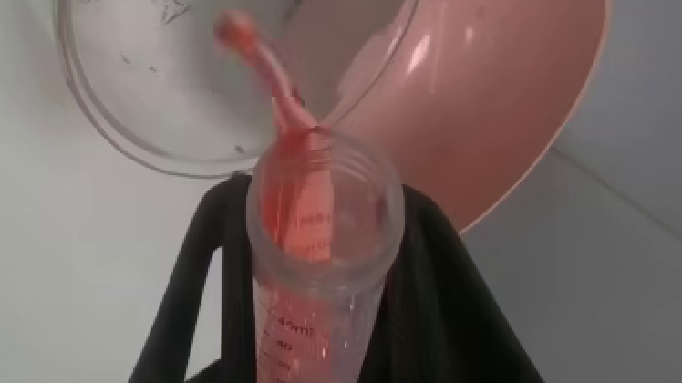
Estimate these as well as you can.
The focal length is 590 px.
What is the distance between the camera and point 451,289? In m, please.
That's 0.096 metres.
Judging by depth only, is point 351,90 nearer to the viewer than point 84,327? True or false?
true
which is nearer, point 515,73 or point 659,137
Closer: point 515,73
Which is farther out, point 99,146 or point 568,272?
Point 568,272 lies farther out.
How far is point 99,146 to point 451,289? In m, please.
Looks like 0.178 metres.
